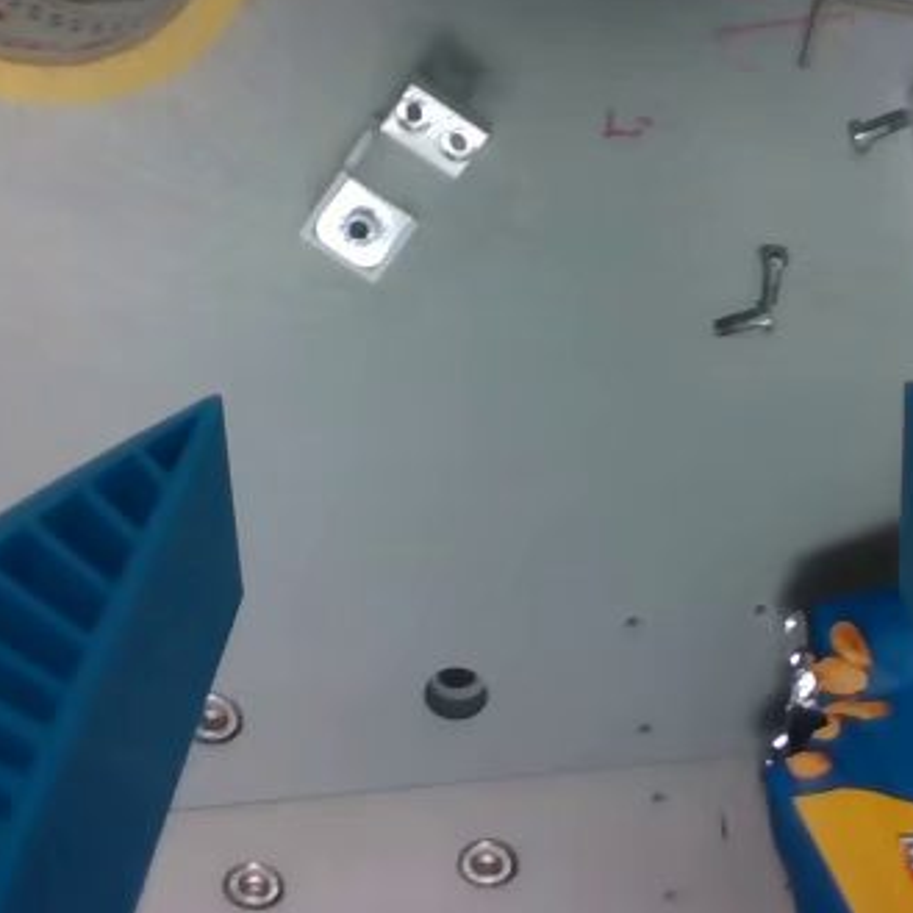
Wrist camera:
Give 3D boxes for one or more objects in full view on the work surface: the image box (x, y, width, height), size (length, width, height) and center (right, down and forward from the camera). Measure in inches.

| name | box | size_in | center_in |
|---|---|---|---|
| metal bracket | [302, 83, 189, 200] | [1.9, 0.9, 1.2] | [-0.6, -2.7, 15.7] |

